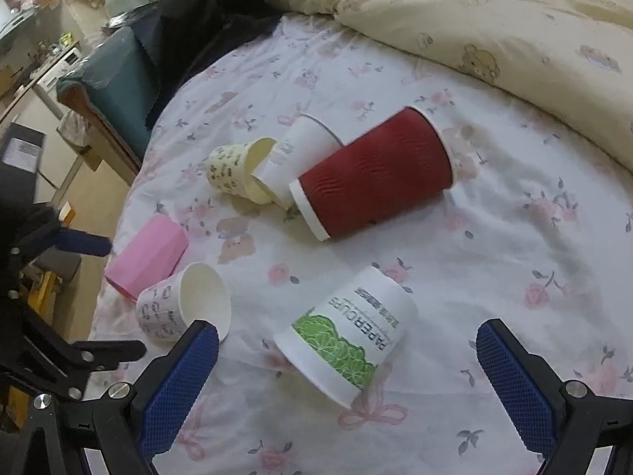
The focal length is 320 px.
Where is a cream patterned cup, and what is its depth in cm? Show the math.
Position in the image: (236, 170)
Edges: (239, 197), (241, 143)
Span in pixels = √((241 − 239)² + (197 − 143)²) = 54 px
Actual span ≈ 5.5 cm
Distance = focal length × actual span / span in pixels = 320 × 5.5 / 54 = 32.6 cm
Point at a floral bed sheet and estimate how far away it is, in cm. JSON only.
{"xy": [542, 250], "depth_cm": 23.0}
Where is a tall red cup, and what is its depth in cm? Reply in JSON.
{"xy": [375, 180], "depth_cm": 25.1}
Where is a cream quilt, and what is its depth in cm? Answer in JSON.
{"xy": [567, 6], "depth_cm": 34.0}
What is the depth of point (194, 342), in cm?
9.7
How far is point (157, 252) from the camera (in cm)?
28.9
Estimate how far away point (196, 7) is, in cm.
59.9
